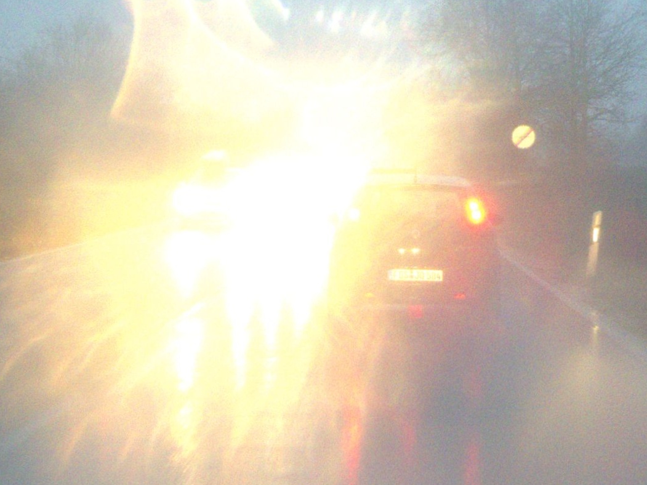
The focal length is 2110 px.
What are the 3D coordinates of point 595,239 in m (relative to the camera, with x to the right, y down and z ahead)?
(3.76, -0.05, 29.04)

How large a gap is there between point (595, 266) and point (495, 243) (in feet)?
33.3

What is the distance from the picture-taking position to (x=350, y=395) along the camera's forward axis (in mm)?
19271

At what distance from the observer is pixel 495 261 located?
19226mm

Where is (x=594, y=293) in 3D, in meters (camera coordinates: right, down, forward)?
(3.72, 0.70, 28.88)

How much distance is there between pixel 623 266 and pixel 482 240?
33.3 ft

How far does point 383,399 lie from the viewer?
1923cm

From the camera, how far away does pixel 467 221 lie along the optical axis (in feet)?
63.2

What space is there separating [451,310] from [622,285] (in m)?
10.3

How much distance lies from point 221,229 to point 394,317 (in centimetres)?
3129

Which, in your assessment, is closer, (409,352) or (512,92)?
(409,352)

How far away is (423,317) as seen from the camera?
1919 cm

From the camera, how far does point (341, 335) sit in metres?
19.3

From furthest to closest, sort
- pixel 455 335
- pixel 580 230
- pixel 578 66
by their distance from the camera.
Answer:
pixel 578 66
pixel 580 230
pixel 455 335

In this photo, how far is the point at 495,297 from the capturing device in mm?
19115

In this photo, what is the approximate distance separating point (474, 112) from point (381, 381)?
33335 millimetres

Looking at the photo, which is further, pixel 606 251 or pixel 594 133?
pixel 594 133

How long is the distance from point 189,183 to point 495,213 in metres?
31.5

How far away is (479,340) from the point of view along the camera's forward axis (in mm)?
19202

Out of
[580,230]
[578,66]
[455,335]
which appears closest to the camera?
[455,335]

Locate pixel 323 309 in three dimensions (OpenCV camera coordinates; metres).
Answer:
(0.00, 0.61, 19.23)

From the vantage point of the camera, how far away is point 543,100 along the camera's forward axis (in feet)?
171

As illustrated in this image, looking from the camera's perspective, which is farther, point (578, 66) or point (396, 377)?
point (578, 66)
